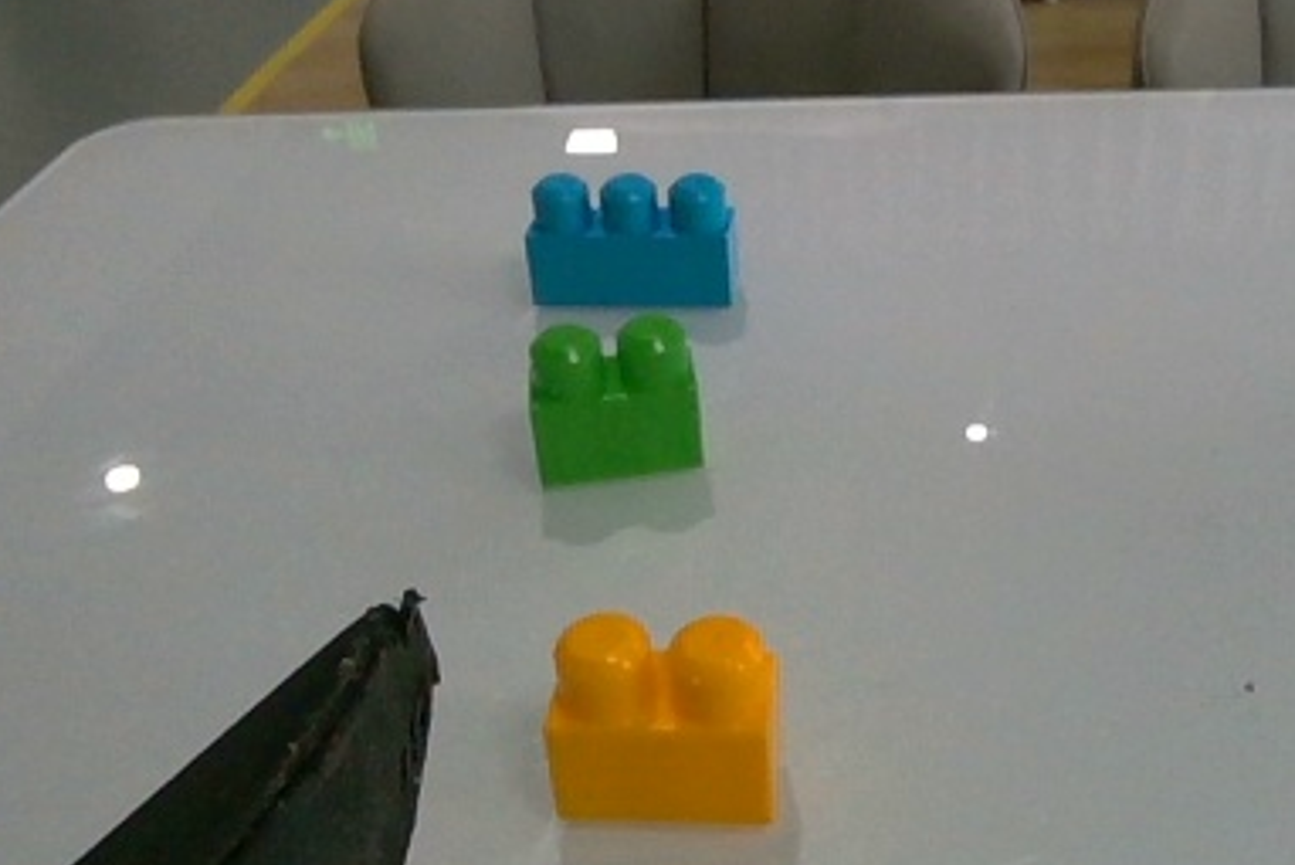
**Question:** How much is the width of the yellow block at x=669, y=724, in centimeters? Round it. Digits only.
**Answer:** 6

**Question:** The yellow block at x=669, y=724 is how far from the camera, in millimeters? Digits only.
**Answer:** 368

